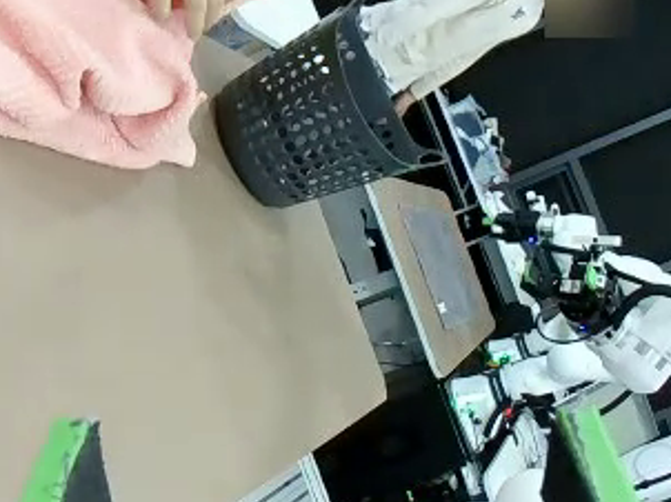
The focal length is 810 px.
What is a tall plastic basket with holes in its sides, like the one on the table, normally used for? It is normally used for holding laundry.
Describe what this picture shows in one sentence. A tilted view from between two green-tipped gripper fingers shows a tan table with a pink fluffy cloth and a dark perforated basket, with white robotic equipment in the background.
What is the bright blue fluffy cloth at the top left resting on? The fluffy cloth at the top left is pink, not blue, and it is over the tan table.
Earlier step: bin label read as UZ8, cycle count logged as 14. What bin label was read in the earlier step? UZ8
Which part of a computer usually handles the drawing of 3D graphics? The graphics card, or GPU
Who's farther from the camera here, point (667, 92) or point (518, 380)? Point (667, 92)
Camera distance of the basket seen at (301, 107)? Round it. ~1.0 m
